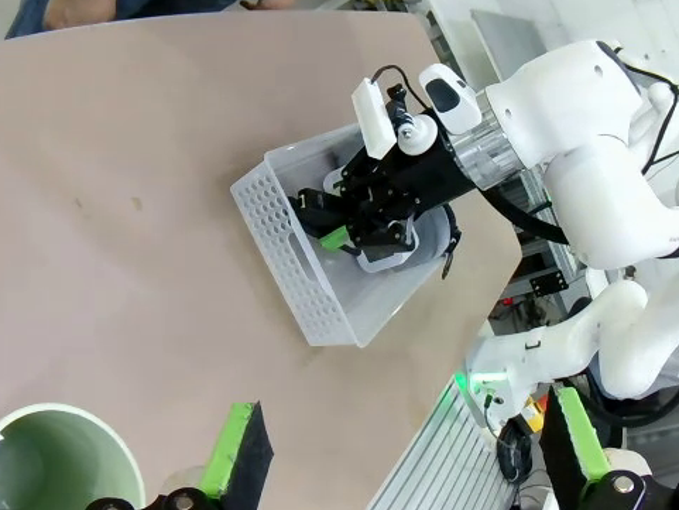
1. closest to cam between the cup at x=48, y=478 and the spot at pixel x=394, y=28?
The cup at x=48, y=478.
2. I want to know how far the spot at pixel x=528, y=376 is from the camera.
0.990 m.
3. How far away does the spot at pixel x=323, y=312 sit from the point where this was shot?
0.514 m.
4. Which one is deeper in the image, the spot at pixel x=405, y=403 or the spot at pixel x=194, y=318?
The spot at pixel x=405, y=403.
5. Please tell me the depth of the spot at pixel x=155, y=103 as seen from the camera.
0.482 m.
6. Along the viewing direction, how far away is the spot at pixel x=393, y=122?
0.426 m.
